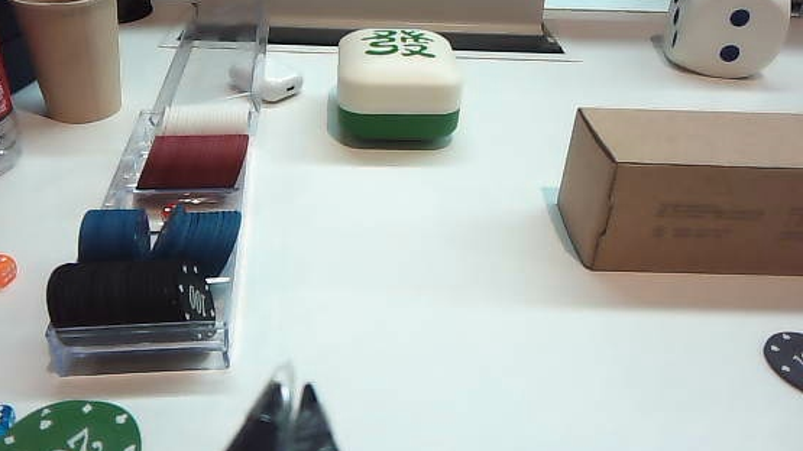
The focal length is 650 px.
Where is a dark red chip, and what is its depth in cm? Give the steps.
Pixel: (203, 161)
Edge pixels: (146, 161), (243, 161)
Apparent span = 243 - 146 = 97 px
Actual span: about 5.5 cm
Distance from the camera = focal length * actual span / apparent span = 650 * 5.5 / 97 = 36.9 cm
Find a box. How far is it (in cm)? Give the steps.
Pixel: (669, 190)
Edge pixels: (679, 270), (683, 111)
Apparent span = sqrt((683 - 679)^2 + (270 - 111)^2) = 159 px
Actual span: about 8.8 cm
Distance from the camera = focal length * actual span / apparent span = 650 * 8.8 / 159 = 36.0 cm
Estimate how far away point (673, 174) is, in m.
0.327
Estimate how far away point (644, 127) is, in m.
0.357
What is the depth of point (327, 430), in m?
0.266
